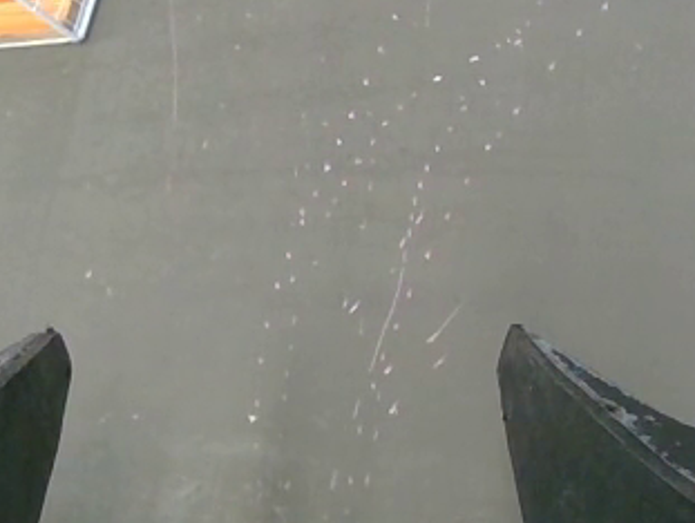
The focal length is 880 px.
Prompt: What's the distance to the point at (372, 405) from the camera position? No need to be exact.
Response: about 0.31 m

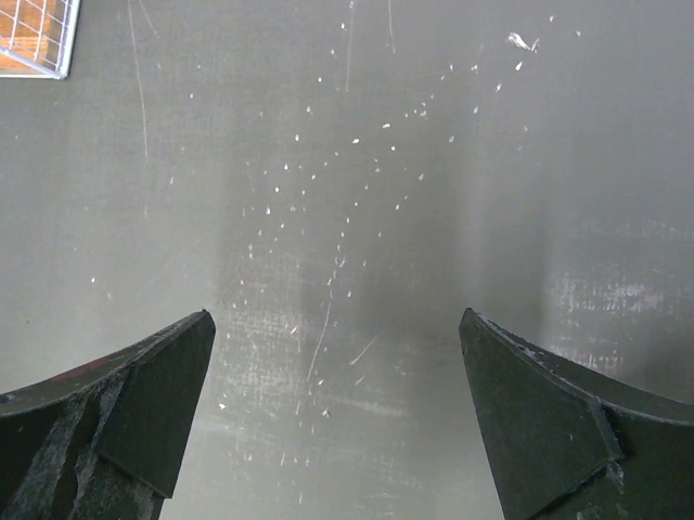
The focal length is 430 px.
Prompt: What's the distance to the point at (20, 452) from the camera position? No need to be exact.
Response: about 0.06 m

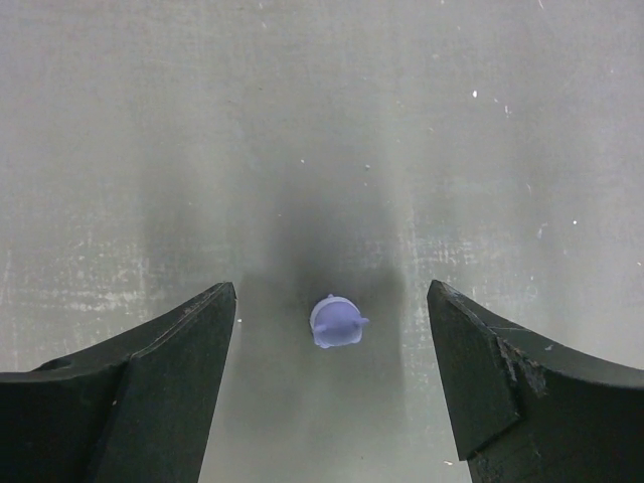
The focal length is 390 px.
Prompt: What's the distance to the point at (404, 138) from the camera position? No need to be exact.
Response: about 0.17 m

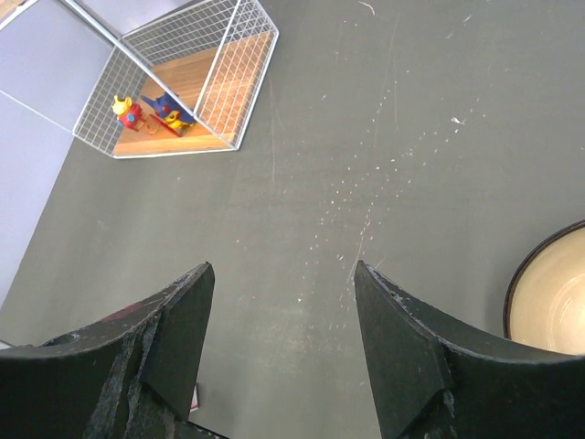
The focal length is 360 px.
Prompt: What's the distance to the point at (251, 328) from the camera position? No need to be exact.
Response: about 0.36 m

